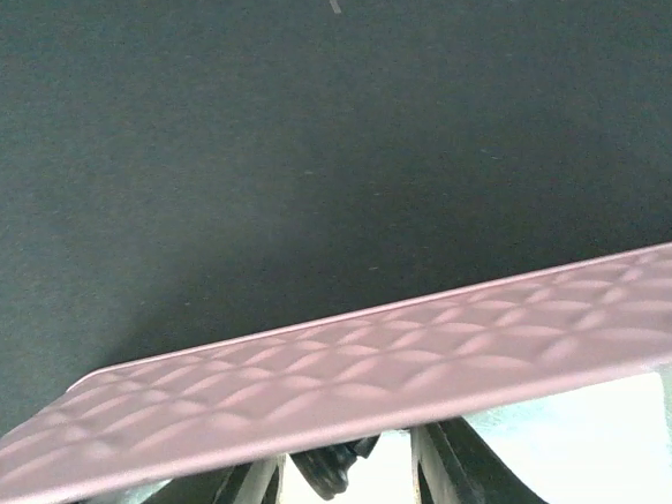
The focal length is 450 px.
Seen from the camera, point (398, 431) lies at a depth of 10.2 cm.
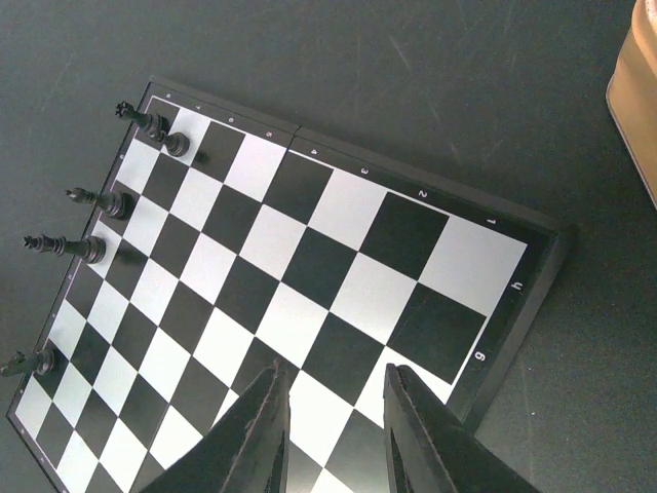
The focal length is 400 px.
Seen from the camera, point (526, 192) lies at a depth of 17.4 cm.
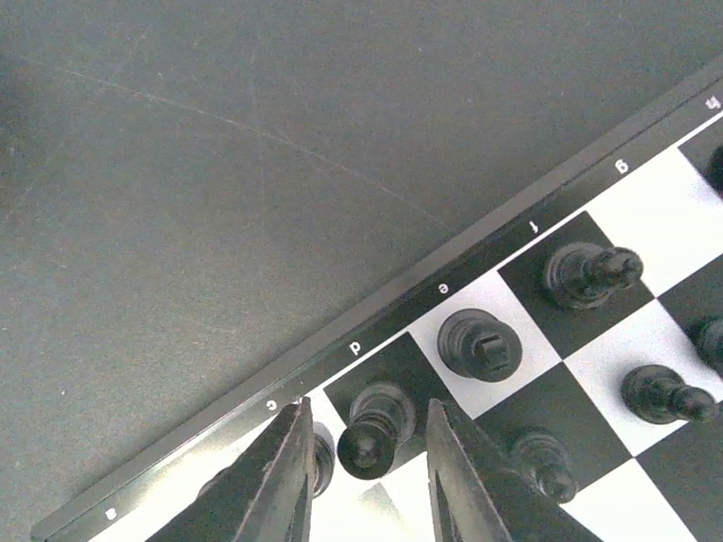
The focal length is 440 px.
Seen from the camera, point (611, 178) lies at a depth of 12.8 cm.
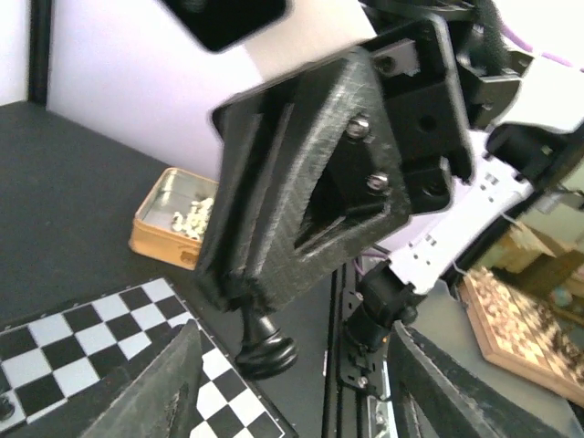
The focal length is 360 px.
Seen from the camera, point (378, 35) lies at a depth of 12.9 cm.
